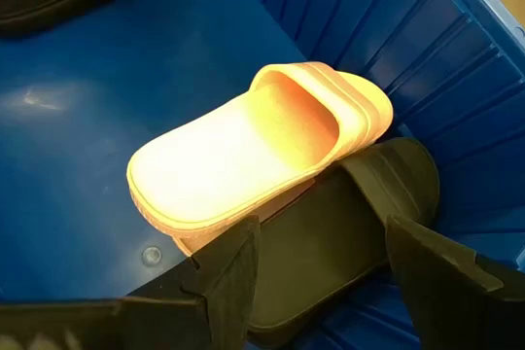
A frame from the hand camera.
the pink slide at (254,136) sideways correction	Left: 5 cm.
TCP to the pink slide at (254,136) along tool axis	15 cm.
